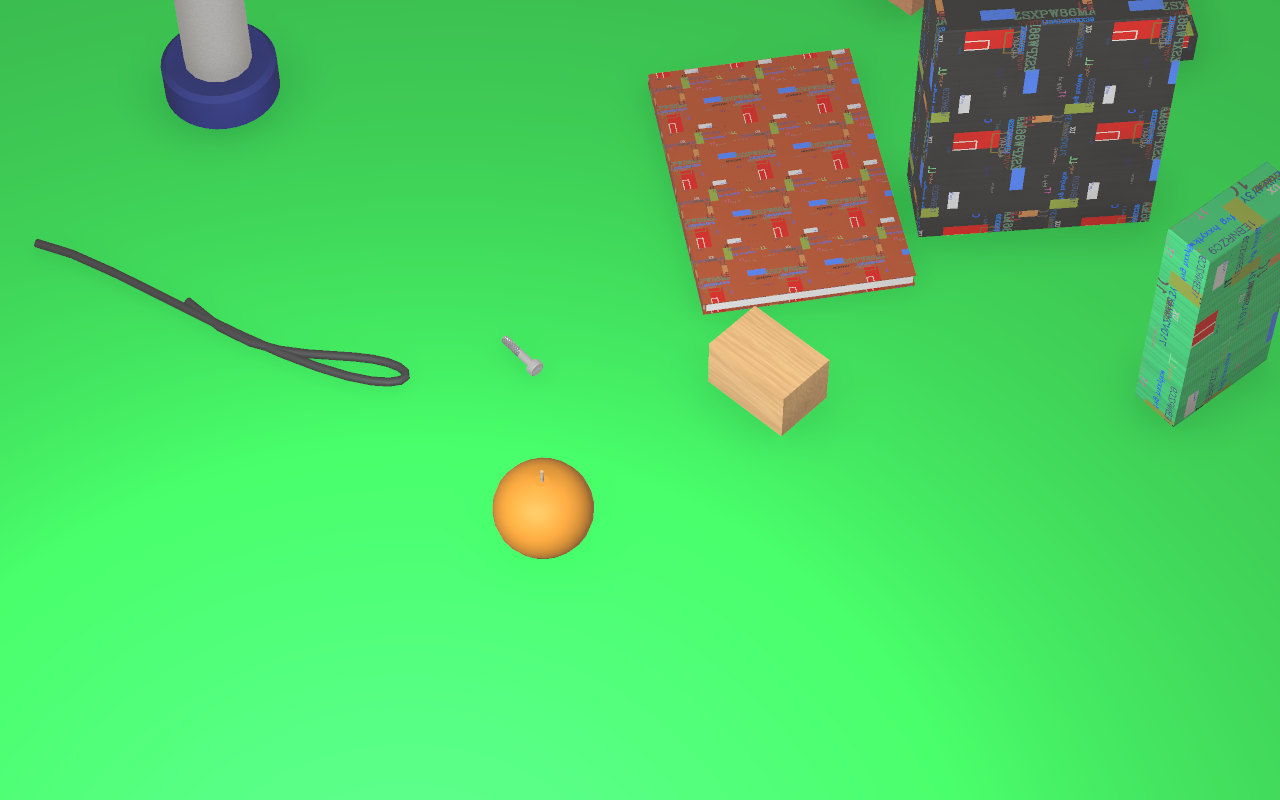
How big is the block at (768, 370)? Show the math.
Actual span: about 8.0 cm
Edge pixels: (720, 334), (815, 405)
Span in the image = sqrt((815 - 720)^2 + (405 - 334)^2) = 119 px
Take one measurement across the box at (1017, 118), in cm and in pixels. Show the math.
Actual span: about 17.4 cm
Edge pixels: (913, 118), (1168, 118)
Span in the image = 1168 - 913 = 255 px
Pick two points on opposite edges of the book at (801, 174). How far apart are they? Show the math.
Actual span: about 15.2 cm
Edge pixels: (677, 204), (880, 156)
Span in the image = sqrt((880 - 677)^2 + (204 - 156)^2) = 209 px
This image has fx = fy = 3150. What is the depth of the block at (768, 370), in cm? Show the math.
Depth = focal length * actual span / span in the image = 3150 * 8.0 / 119 = 211.8 cm
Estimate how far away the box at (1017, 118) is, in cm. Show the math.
Depth = focal length * actual span / span in the image = 3150 * 17.4 / 255 = 214.9 cm
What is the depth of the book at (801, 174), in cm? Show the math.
Depth = focal length * actual span / span in the image = 3150 * 15.2 / 209 = 229.1 cm
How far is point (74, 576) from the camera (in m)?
2.06
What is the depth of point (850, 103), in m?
2.29
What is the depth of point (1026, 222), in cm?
222.6
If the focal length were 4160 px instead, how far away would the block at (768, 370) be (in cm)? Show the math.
Depth = focal length * actual span / span in the image = 4160 * 8.0 / 119 = 279.7 cm
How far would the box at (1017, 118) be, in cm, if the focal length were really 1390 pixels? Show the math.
Depth = focal length * actual span / span in the image = 1390 * 17.4 / 255 = 94.8 cm
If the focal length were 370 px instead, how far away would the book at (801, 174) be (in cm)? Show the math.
Depth = focal length * actual span / span in the image = 370 * 15.2 / 209 = 26.9 cm
